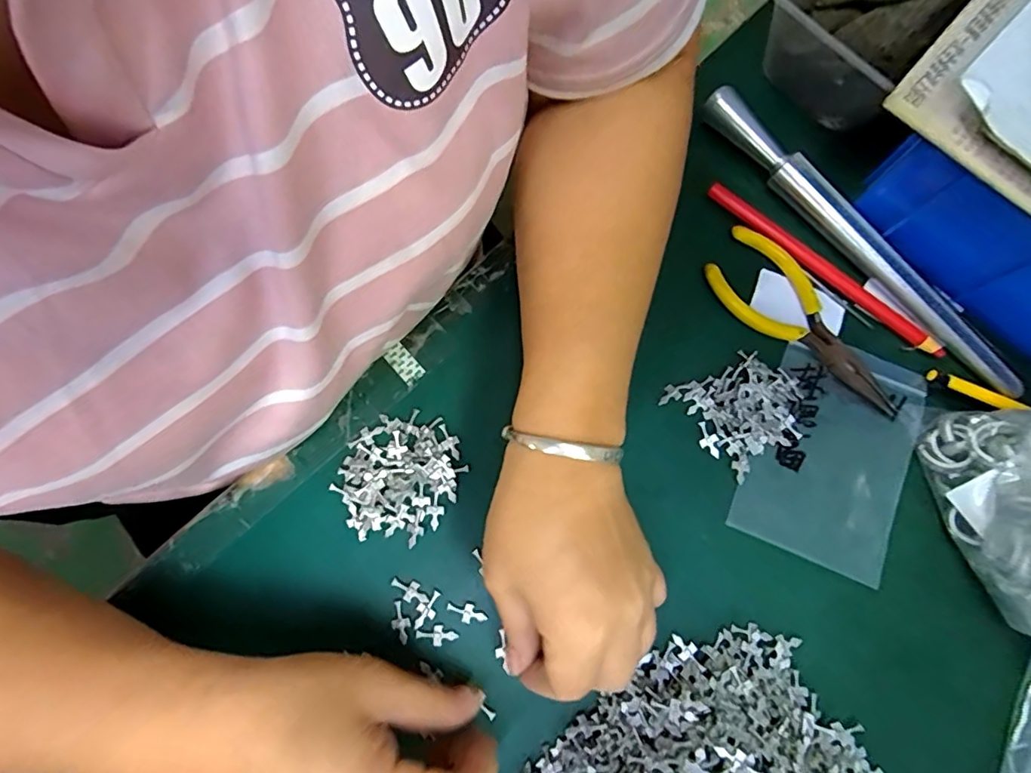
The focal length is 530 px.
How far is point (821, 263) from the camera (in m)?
0.310
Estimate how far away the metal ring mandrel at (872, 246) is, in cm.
31.2
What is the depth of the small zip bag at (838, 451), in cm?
29.2
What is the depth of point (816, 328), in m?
0.303
